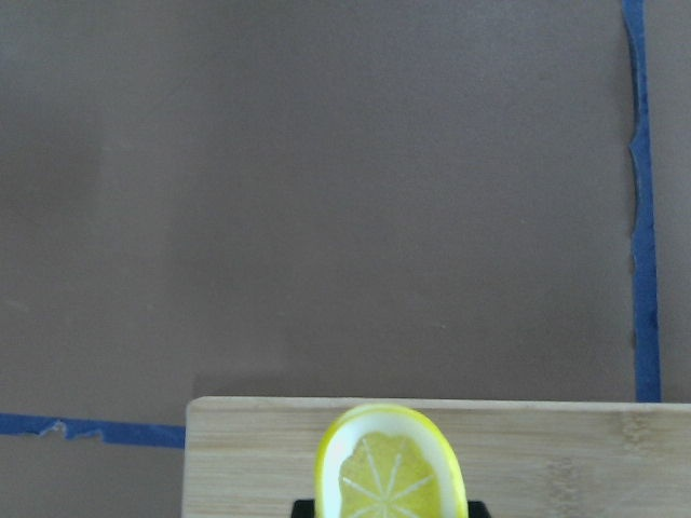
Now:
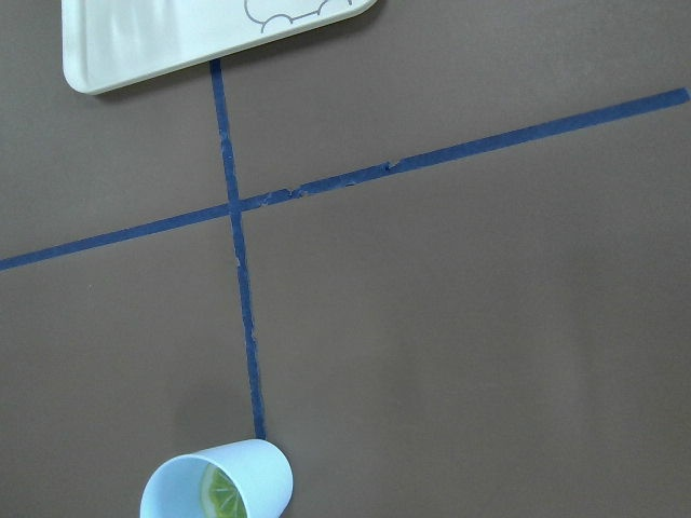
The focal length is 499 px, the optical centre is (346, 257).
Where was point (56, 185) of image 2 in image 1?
out of view
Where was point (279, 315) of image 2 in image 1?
out of view
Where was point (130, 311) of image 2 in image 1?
out of view
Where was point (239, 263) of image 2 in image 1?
out of view
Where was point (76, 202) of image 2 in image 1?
out of view
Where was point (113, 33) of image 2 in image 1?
out of view
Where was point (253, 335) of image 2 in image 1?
out of view
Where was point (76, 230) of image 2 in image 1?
out of view
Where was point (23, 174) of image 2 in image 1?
out of view
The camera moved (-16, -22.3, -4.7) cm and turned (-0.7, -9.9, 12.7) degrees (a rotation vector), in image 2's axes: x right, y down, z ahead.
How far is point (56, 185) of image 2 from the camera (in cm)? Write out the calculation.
Same point in image 1: out of view, so can't triangulate
Depth by eye ≈ 46.3 cm
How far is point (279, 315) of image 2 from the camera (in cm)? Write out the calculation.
Same point in image 1: out of view, so can't triangulate
Depth by eye ≈ 38.1 cm
